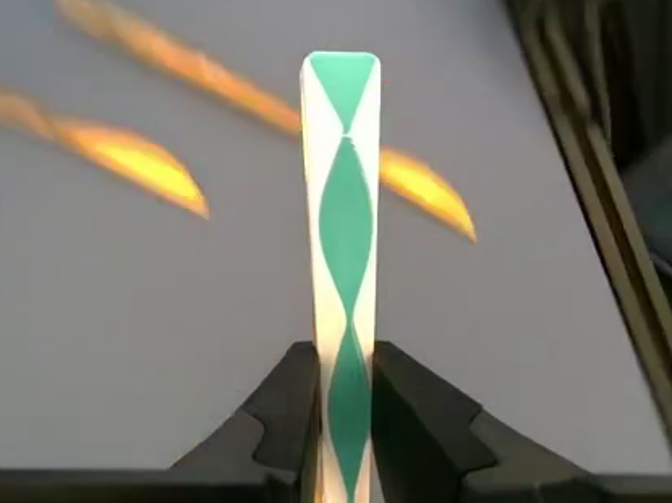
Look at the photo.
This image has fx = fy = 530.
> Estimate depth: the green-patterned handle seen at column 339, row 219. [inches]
3.6in
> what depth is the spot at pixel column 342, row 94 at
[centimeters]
9.1cm
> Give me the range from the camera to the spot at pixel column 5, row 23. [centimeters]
23.3cm
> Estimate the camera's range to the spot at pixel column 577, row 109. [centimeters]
24.7cm
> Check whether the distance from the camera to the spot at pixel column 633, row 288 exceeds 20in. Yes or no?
no
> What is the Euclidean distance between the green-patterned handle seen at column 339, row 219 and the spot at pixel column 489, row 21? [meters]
0.210m
